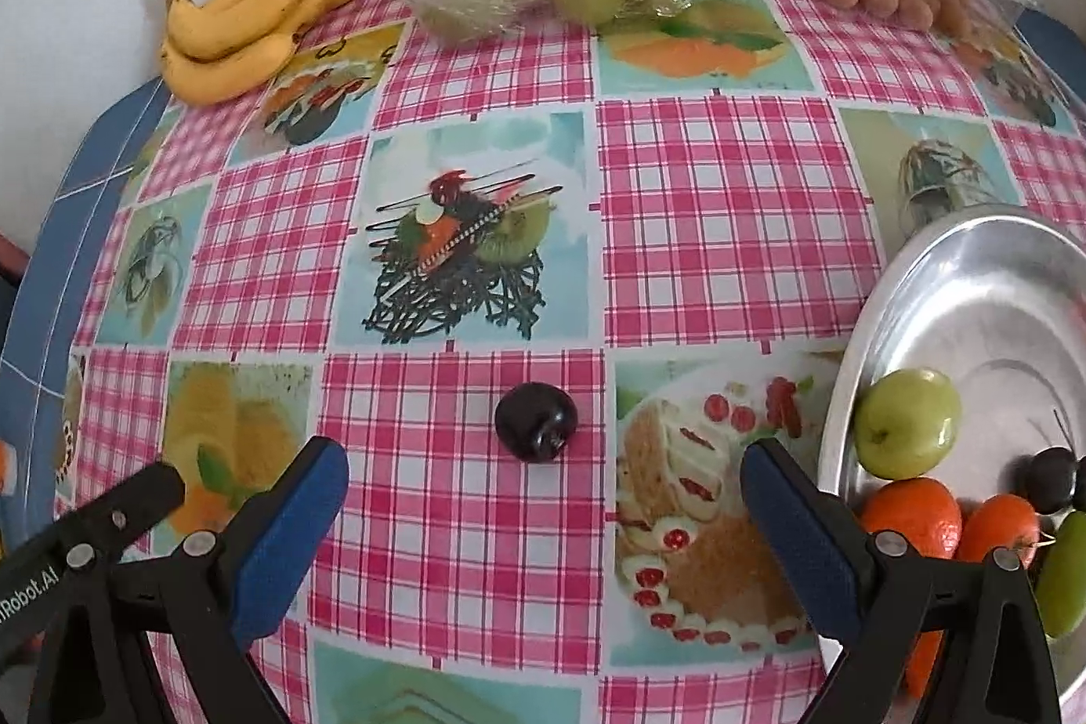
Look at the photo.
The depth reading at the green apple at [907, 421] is 0.112m.
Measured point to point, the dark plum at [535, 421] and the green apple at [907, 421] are 0.120m apart.
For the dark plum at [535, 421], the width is 0.027m.
